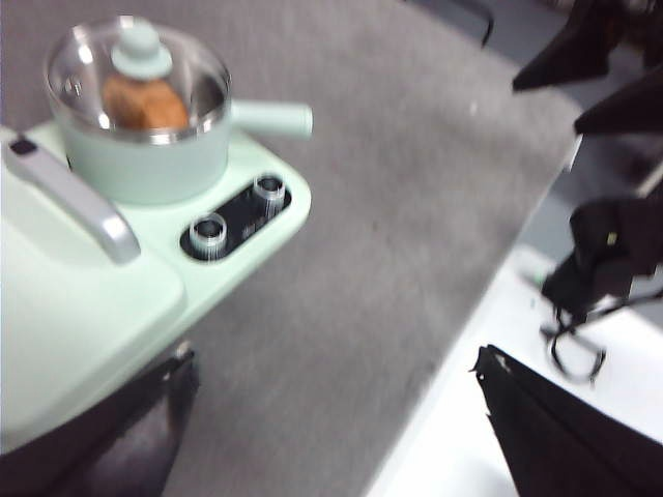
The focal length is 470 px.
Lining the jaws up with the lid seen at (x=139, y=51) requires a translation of 16.7 centimetres to the left and 8.7 centimetres up.
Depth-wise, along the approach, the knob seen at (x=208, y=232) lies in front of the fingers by 30.6 centimetres.
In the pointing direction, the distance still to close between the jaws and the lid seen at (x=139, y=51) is 31.9 centimetres.
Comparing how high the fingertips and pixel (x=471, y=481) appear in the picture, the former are higher.
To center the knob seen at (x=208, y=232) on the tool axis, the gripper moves 12.1 centimetres to the left and 6.6 centimetres down.
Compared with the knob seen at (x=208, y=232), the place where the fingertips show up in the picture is lower.
